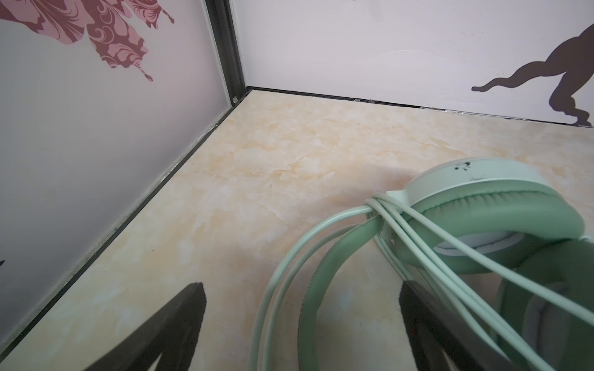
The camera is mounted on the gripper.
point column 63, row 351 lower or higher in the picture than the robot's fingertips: lower
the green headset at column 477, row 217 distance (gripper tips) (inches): 4.2
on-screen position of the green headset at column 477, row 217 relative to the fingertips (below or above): above
